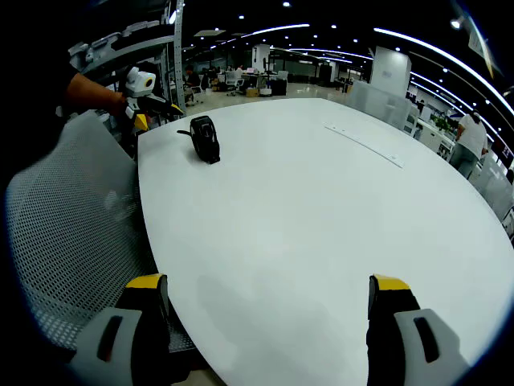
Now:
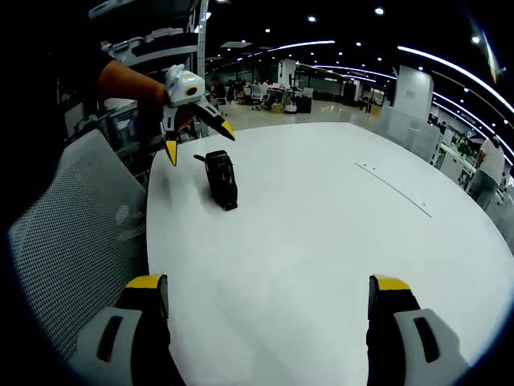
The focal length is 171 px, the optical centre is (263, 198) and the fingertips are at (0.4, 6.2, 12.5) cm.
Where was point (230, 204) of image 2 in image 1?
[214, 158]
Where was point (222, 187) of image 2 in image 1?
[205, 145]
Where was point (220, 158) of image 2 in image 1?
[204, 120]
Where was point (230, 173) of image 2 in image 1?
[213, 131]
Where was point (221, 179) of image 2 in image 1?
[205, 137]
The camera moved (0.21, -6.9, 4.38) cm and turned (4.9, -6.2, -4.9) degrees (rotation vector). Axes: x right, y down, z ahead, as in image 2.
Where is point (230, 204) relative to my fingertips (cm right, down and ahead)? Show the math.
In image 1: (214, 158)
Lens distortion: too large to triangulate
Depth by eye: about 30.8 cm
Right of the camera = (x - centre x) * depth / focal length = (230 - 263) * 30.8 / 171 = -5.9 cm
Down from the camera = (y - centre y) * depth / focal length = (204 - 198) * 30.8 / 171 = 1.1 cm
Offset = (right, down, depth) - fingertips = (-5.9, 1.1, 30.8) - (0.4, 6.2, 12.5) = (-6.3, -5.1, 18.3) cm
Would the fingertips close on that exact spot? no
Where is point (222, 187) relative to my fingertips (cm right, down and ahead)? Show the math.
In image 1: (205, 145)
Lens distortion: too large to triangulate
Depth by eye: about 29.8 cm
Right of the camera: about -7.3 cm
Down from the camera: about -1.8 cm
Offset = (right, down, depth) - fingertips = (-7.3, -1.8, 29.8) - (0.4, 6.2, 12.5) = (-7.7, -8.0, 17.3) cm
Would the fingertips close on that exact spot? no
